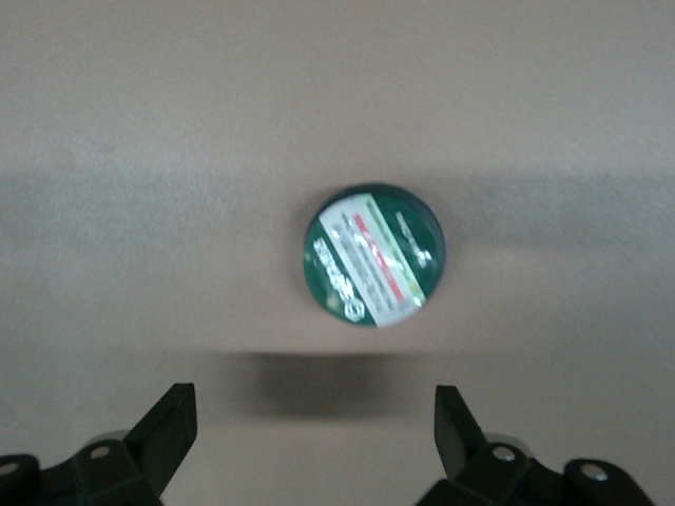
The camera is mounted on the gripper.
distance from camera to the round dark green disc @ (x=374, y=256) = 150 millimetres
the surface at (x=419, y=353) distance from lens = 172 millimetres
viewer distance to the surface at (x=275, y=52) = 156 millimetres
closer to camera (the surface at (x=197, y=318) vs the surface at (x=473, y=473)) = The surface at (x=473, y=473)
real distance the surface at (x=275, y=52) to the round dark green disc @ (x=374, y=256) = 87 millimetres
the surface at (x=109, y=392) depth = 178 millimetres
